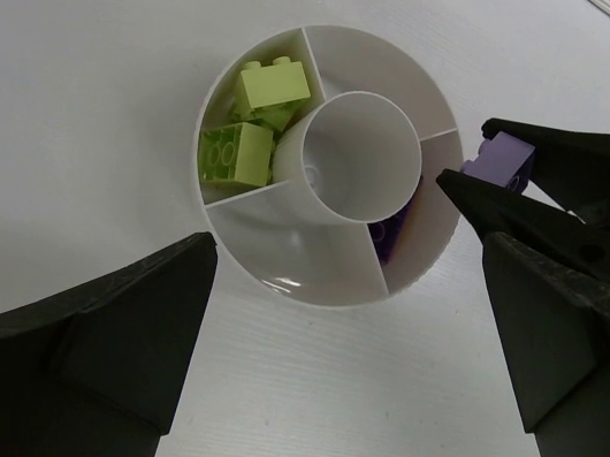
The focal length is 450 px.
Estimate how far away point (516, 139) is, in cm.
21.2
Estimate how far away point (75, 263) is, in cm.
26.2
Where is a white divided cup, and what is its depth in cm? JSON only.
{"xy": [349, 158], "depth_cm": 28.8}
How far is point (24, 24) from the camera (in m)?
0.260
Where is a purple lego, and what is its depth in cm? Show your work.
Position in the image: (504, 160)
Edge pixels: (478, 151), (530, 170)
Size in pixels = √((530 - 478)² + (170 - 151)²) = 55 px
Physical size ≈ 2.6 cm
Distance from the camera = focal length · physical size / size in pixels = 450 · 2.6 / 55 = 21.3 cm
